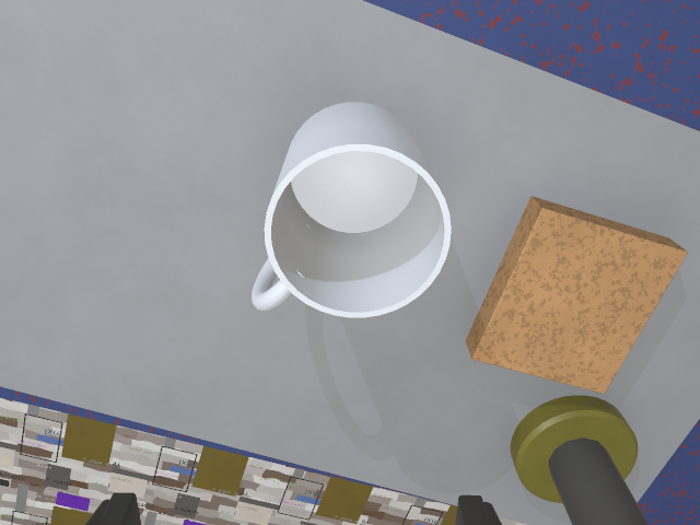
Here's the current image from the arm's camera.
Q: Is the spot at (x=321, y=256) further away from the camera than the spot at (x=183, y=323)?
A: no
Q: Estimate the distance from the camera to the box at (x=571, y=295).
A: 37.4 cm
Q: What's the camera's distance to the mug at (x=353, y=217)?
A: 37.3 cm
Q: So how far away from us is the spot at (x=39, y=171) in this picture?
A: 36.3 cm
Q: Of the spot at (x=442, y=42) and the spot at (x=493, y=348), which has the smaller depth?
A: the spot at (x=442, y=42)
Q: Checking: how far is the spot at (x=256, y=32) from my camera right now?
A: 33.1 cm
